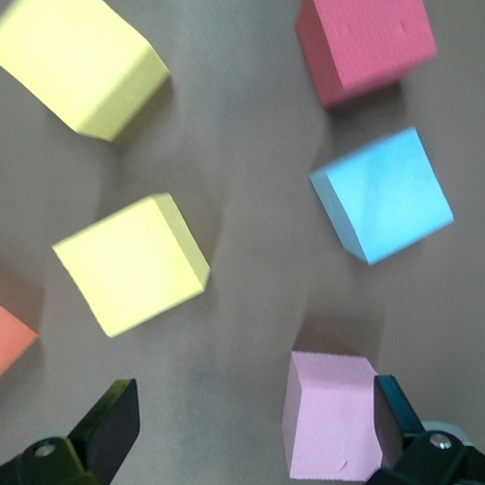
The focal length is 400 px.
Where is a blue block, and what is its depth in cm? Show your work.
Pixel: (384, 195)
Edge pixels: (360, 150), (407, 245)
Apparent size = √((407 - 360)² + (245 - 150)²) = 106 px
Actual size ≈ 6.4 cm
Depth = focal length · actual size / apparent size = 400 · 6.4 / 106 = 24.2 cm
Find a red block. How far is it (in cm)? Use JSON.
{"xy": [363, 40], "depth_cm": 22.4}
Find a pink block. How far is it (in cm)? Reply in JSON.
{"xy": [330, 413], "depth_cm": 25.0}
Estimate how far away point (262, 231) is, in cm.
29.0
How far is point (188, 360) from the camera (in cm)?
29.7
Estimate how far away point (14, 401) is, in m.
0.287
